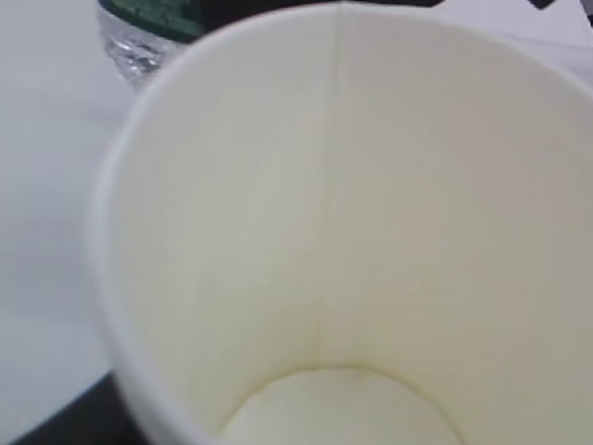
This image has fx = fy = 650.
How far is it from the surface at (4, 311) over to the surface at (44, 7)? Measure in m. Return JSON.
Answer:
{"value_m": 0.228}
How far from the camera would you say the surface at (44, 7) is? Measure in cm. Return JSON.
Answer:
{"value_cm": 38.5}
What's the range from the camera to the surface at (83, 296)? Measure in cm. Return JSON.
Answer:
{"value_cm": 23.0}
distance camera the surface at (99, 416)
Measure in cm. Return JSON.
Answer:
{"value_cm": 8.1}
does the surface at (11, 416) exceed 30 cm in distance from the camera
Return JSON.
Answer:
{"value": false}
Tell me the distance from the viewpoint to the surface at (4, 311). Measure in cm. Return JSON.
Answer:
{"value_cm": 22.3}
